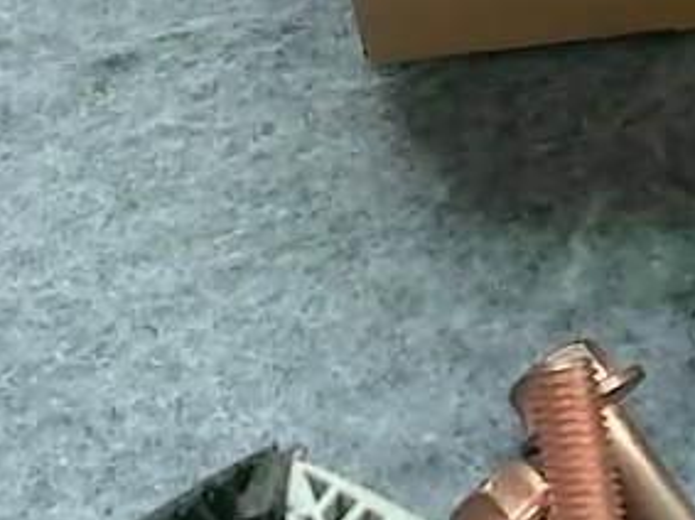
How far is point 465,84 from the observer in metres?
0.190

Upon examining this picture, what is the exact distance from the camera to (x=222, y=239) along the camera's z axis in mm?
187

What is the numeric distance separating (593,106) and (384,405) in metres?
0.060

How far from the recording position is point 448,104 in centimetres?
18.9

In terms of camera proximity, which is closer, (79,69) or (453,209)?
(453,209)

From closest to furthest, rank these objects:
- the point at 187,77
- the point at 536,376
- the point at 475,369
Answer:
the point at 536,376 < the point at 475,369 < the point at 187,77

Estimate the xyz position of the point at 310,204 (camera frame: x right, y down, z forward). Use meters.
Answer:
(-0.006, -0.009, 0.187)

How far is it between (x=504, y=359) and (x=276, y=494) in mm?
58

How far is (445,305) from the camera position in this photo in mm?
176

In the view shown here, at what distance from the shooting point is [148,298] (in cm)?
18.6

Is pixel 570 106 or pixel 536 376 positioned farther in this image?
pixel 570 106

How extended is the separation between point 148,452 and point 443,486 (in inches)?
1.87

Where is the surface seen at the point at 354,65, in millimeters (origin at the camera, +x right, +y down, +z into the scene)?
(1, -34, 195)

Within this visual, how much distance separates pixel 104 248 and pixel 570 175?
8.0cm

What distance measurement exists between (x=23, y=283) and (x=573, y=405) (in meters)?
0.100

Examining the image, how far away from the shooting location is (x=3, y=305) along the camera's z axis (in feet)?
0.624

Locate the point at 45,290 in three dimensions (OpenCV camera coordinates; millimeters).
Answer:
(-52, 5, 190)

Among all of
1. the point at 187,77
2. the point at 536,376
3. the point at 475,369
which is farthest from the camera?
the point at 187,77

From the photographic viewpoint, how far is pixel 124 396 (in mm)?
180

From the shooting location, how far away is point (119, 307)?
0.610 feet

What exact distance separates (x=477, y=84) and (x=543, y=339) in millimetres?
47

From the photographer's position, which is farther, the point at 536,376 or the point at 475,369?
the point at 475,369

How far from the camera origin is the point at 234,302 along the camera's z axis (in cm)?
18.2
